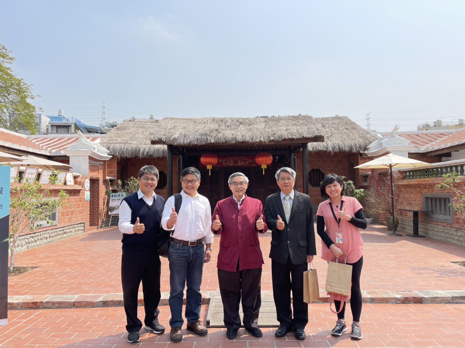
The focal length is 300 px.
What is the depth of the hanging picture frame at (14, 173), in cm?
662.9
